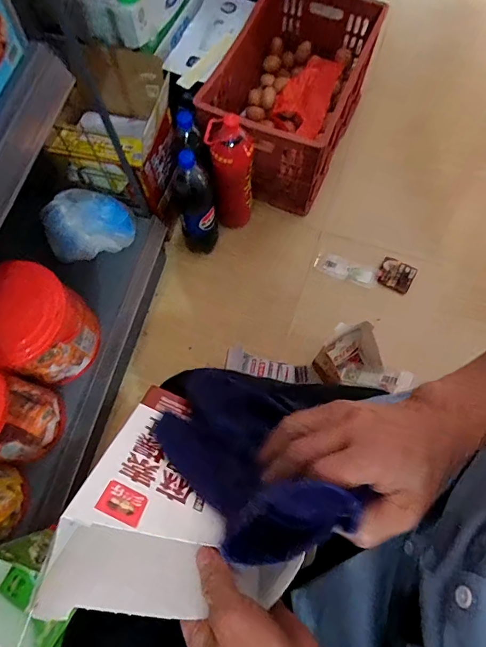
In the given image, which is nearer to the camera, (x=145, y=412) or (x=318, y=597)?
(x=145, y=412)

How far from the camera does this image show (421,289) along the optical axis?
0.97 metres

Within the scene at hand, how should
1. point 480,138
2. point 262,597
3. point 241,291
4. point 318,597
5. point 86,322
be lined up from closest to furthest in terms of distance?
1. point 262,597
2. point 318,597
3. point 86,322
4. point 241,291
5. point 480,138

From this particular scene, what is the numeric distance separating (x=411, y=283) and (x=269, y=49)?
2.374ft

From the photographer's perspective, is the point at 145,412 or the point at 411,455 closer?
the point at 411,455

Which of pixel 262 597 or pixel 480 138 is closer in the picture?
pixel 262 597

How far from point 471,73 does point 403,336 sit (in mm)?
861

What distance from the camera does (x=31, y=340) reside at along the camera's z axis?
23.87 inches

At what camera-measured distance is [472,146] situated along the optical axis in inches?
51.11

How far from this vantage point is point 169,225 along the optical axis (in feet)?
3.12

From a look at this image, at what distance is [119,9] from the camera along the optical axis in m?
0.77

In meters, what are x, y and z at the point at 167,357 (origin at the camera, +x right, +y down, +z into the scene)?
(-0.174, 0.077, 0.915)

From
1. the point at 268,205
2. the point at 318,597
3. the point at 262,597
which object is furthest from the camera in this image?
the point at 268,205

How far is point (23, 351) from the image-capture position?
60.5 centimetres

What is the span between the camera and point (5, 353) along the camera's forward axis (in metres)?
0.59

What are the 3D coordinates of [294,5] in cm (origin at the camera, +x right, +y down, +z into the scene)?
(12.5, -76.7, 96.1)

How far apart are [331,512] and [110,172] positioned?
768 millimetres

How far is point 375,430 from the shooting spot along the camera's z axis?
25.6 cm

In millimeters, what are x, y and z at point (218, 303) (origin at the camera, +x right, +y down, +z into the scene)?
(-55, -44, 887)

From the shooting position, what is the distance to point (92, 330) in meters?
0.71

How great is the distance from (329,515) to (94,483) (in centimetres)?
14.1

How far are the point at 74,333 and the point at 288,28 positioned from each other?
0.94m

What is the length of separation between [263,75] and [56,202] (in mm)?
709
